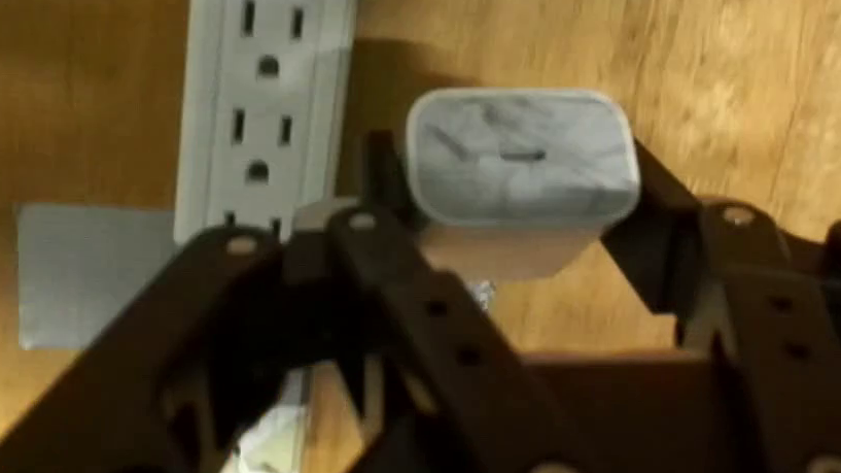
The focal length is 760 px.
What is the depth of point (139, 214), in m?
0.23
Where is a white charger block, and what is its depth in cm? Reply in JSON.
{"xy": [520, 158], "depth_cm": 14.4}
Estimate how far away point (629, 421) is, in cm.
8.4
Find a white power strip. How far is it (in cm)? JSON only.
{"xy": [273, 3], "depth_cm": 19.8}
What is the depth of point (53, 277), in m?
0.23
